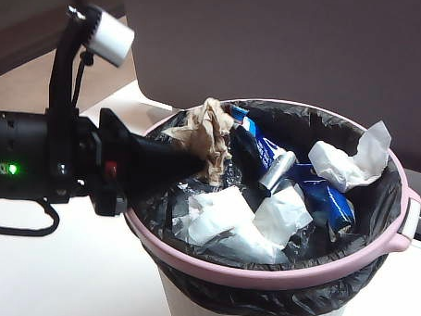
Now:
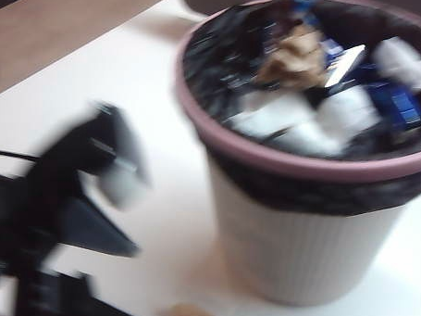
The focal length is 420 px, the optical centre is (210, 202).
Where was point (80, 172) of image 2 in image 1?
moved
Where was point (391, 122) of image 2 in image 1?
[326, 220]
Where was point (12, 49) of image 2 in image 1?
out of view
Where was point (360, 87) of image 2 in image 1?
[296, 186]
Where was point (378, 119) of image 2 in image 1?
[313, 217]
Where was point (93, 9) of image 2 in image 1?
hidden
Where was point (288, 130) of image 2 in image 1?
[230, 231]
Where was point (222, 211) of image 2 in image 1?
[174, 310]
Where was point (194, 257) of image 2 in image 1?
out of view
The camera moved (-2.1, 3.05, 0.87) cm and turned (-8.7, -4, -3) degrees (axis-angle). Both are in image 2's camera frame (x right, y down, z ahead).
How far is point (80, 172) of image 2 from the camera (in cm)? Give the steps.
Match in image 1: it moved, so can't triangulate
Depth by eye ~ 22.3 cm
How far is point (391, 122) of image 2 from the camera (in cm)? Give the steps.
Match in image 1: (326, 220)
Lens distortion: small
Corrected for the turn = (326, 220) rotated by (8.7, 4, 3) degrees = (359, 163)
Disparity in y = 163 - 122 = 41 px
Pixels from centre = 163 - 202 = -39 px
Depth = (focal length * move down - pixels from centre * move ahead) / disparity = (420 * 3.05 - (-39) * 0.87) / 41 = (1281 - (-33.93)) / 41 = 1314.93 / 41 = 32.1 cm
